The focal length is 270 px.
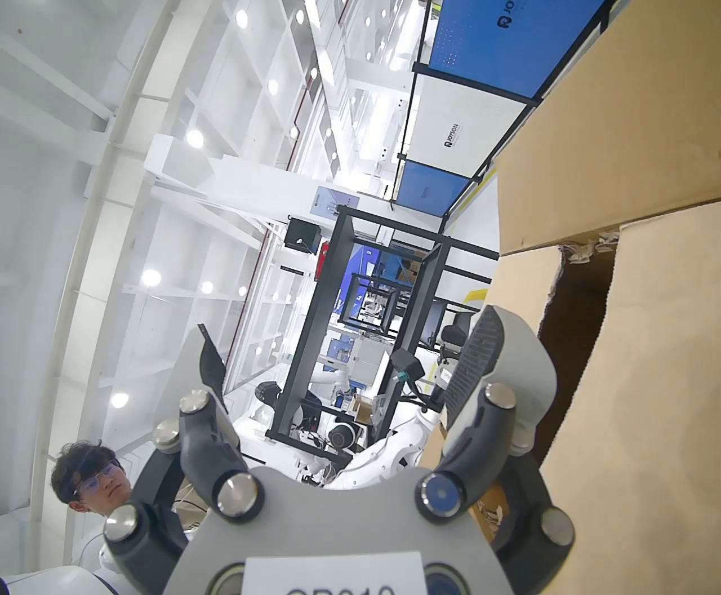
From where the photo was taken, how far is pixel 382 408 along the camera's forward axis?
85.3 centimetres

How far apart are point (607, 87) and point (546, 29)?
7.927 ft

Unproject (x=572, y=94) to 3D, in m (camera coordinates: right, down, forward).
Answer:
(0.166, -0.154, 0.185)

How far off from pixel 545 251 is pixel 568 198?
0.171ft

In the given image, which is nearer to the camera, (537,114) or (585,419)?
(585,419)

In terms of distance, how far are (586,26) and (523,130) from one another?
2.338 meters

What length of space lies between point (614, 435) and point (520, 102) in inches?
113.10

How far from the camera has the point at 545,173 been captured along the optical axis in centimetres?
23.0

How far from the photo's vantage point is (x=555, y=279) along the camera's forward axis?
8.69 inches

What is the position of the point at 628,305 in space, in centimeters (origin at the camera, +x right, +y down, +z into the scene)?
(15.5, 0.3, 14.3)

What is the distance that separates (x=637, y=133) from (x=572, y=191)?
0.063 meters

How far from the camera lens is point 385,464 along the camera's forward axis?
0.490m

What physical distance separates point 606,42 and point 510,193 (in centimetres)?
16.0

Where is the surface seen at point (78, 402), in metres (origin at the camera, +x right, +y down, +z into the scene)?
(-2.649, 0.992, 2.548)

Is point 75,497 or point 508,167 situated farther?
point 75,497

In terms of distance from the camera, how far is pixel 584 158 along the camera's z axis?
0.595 ft

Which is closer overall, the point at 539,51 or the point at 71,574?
the point at 71,574

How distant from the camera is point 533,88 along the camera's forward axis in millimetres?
1975

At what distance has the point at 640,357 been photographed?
128 millimetres

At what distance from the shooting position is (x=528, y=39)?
1.658m

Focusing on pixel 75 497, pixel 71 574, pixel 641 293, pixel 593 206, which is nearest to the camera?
pixel 641 293

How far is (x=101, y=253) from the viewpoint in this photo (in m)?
2.605

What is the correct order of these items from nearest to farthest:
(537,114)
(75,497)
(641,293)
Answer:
(641,293) < (537,114) < (75,497)
